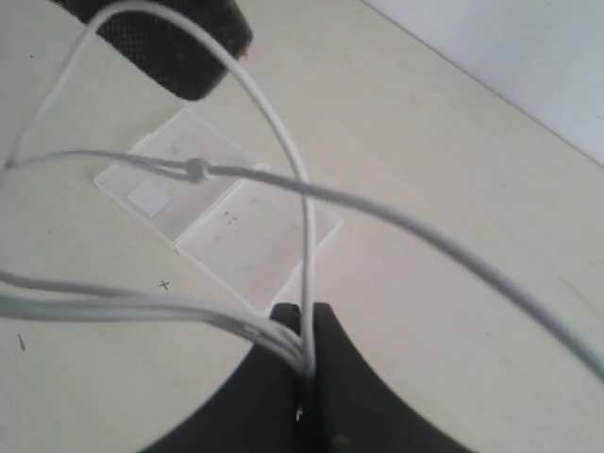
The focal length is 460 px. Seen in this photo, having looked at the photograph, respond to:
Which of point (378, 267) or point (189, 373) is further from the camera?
point (378, 267)

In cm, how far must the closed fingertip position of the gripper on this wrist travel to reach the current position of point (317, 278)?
26.9

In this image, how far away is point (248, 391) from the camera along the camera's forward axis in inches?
3.02

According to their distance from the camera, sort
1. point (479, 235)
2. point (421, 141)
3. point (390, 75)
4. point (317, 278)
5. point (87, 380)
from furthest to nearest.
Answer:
point (390, 75) → point (421, 141) → point (479, 235) → point (317, 278) → point (87, 380)

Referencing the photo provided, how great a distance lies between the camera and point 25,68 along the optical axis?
0.461 meters

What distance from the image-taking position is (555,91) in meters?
0.455

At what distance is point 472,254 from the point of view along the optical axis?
1.345 ft

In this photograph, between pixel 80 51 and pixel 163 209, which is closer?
pixel 163 209

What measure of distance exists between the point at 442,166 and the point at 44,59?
40.7 cm

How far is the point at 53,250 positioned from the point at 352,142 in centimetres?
28.0

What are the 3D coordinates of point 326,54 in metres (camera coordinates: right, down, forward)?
(0.028, -0.167, 0.507)

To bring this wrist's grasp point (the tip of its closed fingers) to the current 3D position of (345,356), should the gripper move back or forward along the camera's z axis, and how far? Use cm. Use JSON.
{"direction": "back", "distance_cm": 3.1}

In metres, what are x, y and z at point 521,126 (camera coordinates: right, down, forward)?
(0.228, -0.083, 0.483)

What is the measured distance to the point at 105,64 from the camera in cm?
47.3

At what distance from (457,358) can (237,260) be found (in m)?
0.192

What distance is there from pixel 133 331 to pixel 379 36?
39.9 centimetres

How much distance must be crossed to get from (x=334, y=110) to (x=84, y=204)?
0.249 m

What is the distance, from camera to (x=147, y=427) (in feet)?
1.076

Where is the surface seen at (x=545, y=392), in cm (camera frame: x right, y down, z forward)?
(19.0, 14.3, 36.3)

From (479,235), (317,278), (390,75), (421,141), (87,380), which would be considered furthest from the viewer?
(390,75)

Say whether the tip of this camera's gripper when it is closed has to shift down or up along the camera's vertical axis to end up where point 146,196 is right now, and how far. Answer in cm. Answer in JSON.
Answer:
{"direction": "up", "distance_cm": 4.1}

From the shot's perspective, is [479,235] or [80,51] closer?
[479,235]

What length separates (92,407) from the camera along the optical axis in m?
0.331

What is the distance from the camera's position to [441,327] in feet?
1.241

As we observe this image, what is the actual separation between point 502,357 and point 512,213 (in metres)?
0.134

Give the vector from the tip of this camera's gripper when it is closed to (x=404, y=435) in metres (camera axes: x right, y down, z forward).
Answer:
(0.015, 0.000, -0.055)

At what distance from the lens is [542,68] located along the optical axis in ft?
1.475
